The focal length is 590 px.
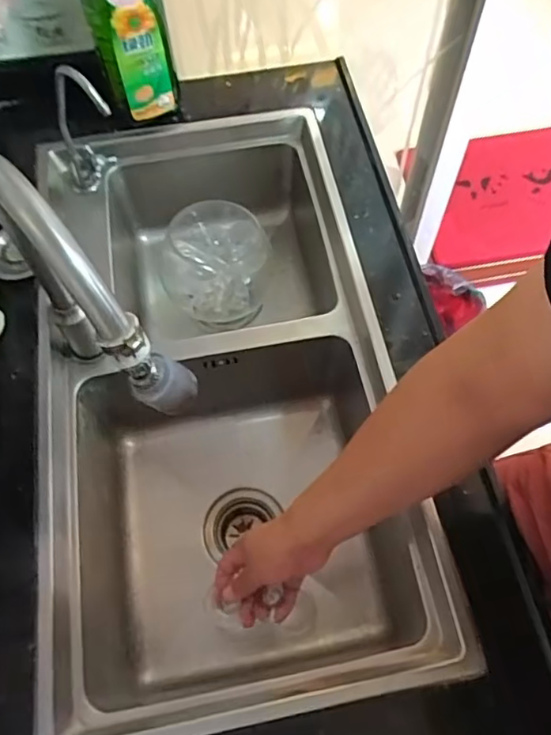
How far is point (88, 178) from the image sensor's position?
81.1cm

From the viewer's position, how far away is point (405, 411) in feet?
1.48

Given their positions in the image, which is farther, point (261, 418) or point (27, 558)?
point (261, 418)

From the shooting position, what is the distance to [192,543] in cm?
81.6

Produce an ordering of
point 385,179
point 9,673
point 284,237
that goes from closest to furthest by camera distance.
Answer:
point 9,673 → point 284,237 → point 385,179

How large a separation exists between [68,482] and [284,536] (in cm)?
24.8

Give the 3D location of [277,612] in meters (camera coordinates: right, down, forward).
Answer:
(0.002, 0.256, 0.627)

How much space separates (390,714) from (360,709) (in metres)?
0.03

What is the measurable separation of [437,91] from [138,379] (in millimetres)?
876

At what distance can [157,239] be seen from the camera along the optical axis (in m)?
0.96

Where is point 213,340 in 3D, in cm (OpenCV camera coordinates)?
(-7.5, -3.3, 71.5)

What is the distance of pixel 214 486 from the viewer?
835mm

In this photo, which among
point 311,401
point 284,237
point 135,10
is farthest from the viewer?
point 284,237

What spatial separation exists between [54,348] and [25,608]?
29.1cm

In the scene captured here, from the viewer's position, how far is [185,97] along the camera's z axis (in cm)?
84.8

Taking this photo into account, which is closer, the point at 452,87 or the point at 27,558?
the point at 27,558

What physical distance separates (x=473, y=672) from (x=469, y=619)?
43 mm

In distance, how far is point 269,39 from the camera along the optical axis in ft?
3.27

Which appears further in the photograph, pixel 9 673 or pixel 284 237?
pixel 284 237

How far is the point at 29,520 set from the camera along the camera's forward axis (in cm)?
63.8

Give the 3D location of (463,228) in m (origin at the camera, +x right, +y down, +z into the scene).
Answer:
(0.547, -0.405, 1.700)

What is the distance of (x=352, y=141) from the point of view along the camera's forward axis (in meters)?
1.06

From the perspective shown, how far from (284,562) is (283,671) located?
19.6 centimetres
